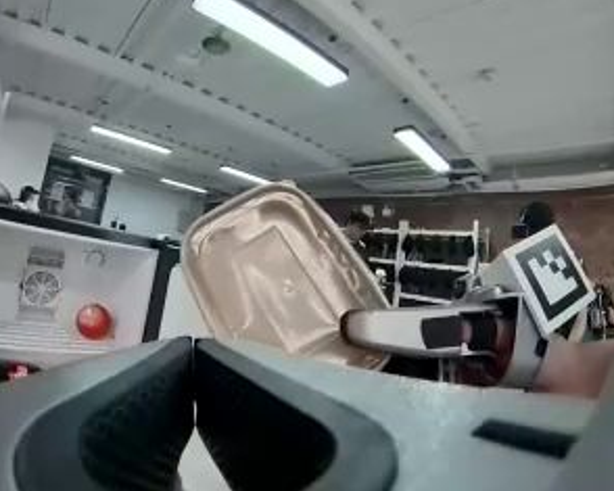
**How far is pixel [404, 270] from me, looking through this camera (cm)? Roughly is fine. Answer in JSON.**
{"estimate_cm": 451}

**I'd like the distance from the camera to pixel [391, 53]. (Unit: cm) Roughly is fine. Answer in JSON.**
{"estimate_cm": 214}

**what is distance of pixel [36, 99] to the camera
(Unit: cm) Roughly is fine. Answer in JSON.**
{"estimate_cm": 293}

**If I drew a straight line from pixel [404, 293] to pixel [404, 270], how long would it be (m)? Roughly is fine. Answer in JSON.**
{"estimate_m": 0.30}

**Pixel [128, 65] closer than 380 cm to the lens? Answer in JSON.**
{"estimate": true}

